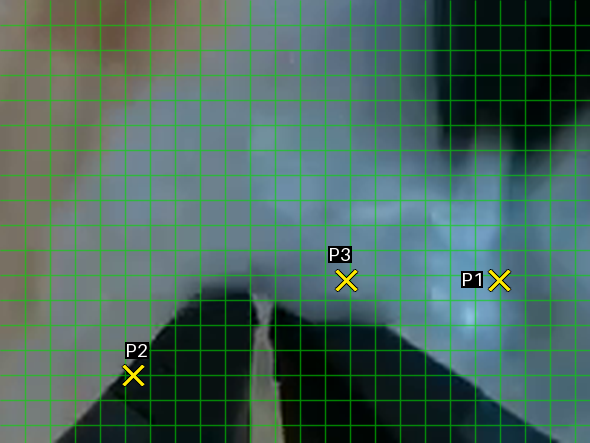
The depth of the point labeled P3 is 4 in.
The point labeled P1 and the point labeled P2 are 2 in apart.
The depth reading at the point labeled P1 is 5 in.
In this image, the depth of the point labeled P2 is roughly 3 in.
